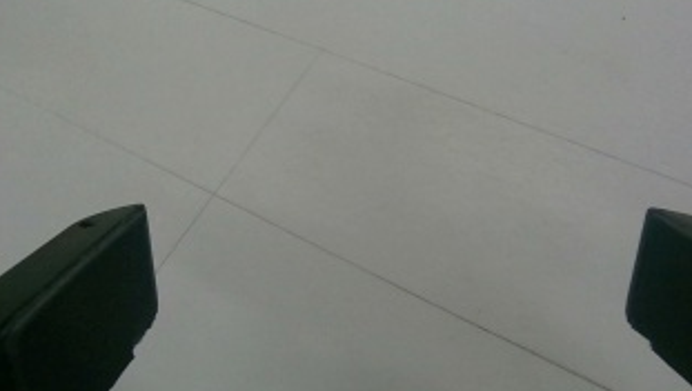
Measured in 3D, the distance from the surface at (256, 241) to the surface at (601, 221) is 13.8 centimetres.
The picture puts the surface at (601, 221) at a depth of 19.1 centimetres.
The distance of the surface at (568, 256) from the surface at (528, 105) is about 7.3 centimetres.
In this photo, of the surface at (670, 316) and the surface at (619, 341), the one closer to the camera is the surface at (670, 316).
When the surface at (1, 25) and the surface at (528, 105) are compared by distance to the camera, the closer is the surface at (528, 105).
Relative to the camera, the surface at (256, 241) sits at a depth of 19.8 centimetres.
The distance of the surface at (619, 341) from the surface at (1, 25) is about 34.0 centimetres.
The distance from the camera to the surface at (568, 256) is 18.6 centimetres.
